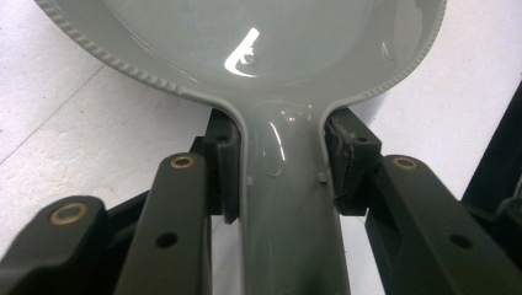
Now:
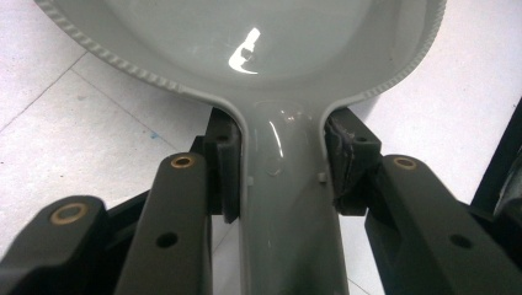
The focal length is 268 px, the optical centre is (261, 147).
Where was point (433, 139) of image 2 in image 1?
[440, 102]
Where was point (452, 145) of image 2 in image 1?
[459, 108]
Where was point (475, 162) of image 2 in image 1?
[483, 124]
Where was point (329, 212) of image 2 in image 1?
on the gripper
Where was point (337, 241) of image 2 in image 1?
on the gripper
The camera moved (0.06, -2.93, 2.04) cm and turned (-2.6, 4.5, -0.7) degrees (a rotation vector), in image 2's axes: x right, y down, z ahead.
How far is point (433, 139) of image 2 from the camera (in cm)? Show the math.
Match in image 1: (440, 102)
Lens distortion: small
Corrected for the turn = (440, 102) rotated by (2.6, -4.5, 0.7) degrees = (413, 94)
Parallax in y = 94 - 139 = -45 px
Pixels from centre = 94 - 147 = -53 px
Depth = (focal length * move down - pixels from centre * move ahead) / parallax = (268 * (-2.93) - (-53) * 2.04) / (-45) = (-785.24 - (-108.12)) / (-45) = -677.12 / (-45) = 15.0 cm
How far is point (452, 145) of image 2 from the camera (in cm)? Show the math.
Match in image 1: (459, 108)
Lens distortion: small
Corrected for the turn = (459, 108) rotated by (2.6, -4.5, 0.7) degrees = (430, 100)
Parallax in y = 100 - 145 = -45 px
Pixels from centre = 100 - 147 = -47 px
Depth = (focal length * move down - pixels from centre * move ahead) / parallax = (268 * (-2.93) - (-47) * 2.04) / (-45) = (-785.24 - (-95.88)) / (-45) = -689.36 / (-45) = 15.3 cm
